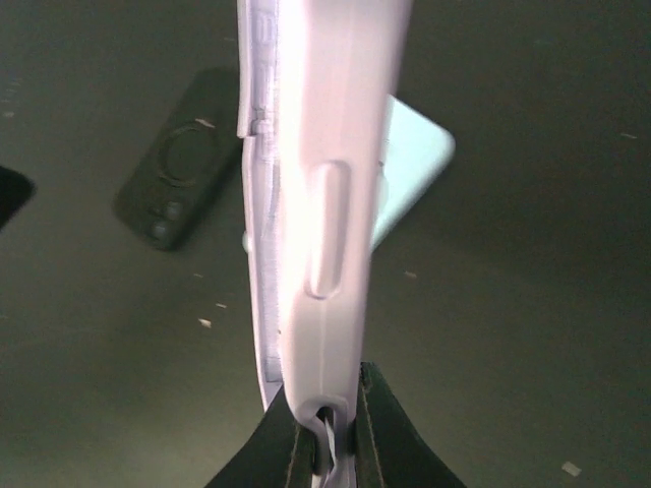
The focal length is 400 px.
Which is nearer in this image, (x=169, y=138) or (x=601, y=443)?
(x=601, y=443)

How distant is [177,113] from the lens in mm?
332

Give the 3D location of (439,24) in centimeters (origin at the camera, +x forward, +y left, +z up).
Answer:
(29.2, -8.8, 16.3)

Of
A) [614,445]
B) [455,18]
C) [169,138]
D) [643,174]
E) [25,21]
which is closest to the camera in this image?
[614,445]

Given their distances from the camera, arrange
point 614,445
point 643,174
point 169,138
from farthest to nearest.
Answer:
point 169,138 > point 643,174 > point 614,445

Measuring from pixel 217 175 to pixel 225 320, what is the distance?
0.112 metres

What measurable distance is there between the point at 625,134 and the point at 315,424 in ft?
0.903

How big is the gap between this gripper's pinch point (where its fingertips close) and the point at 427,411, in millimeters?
172

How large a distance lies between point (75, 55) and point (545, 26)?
430 millimetres

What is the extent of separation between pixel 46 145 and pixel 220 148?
0.208m

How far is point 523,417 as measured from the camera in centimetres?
22.6

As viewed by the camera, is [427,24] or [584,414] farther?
[427,24]

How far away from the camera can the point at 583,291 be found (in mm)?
230

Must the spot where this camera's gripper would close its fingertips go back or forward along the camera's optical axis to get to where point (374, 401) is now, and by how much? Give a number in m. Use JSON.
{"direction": "back", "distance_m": 0.025}

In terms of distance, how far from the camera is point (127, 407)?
30.2 centimetres

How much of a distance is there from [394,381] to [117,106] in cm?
34.4

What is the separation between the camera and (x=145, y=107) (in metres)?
0.360

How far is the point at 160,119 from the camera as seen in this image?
13.88 inches

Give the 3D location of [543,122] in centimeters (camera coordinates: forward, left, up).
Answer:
(25.6, -14.4, 8.0)

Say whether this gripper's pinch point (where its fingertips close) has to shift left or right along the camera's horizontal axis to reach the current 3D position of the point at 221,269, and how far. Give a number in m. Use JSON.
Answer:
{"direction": "left", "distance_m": 0.079}

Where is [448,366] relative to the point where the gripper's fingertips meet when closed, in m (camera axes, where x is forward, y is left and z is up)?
(0.148, -0.075, -0.041)

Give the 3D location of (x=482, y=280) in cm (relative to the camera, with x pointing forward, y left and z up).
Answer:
(24.8, -10.1, -2.2)

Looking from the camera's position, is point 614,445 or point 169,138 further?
point 169,138

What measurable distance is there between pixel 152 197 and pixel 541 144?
0.946ft

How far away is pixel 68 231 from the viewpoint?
35.7cm

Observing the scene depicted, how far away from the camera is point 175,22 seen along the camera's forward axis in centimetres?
37.2

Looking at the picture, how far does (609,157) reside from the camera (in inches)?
9.48
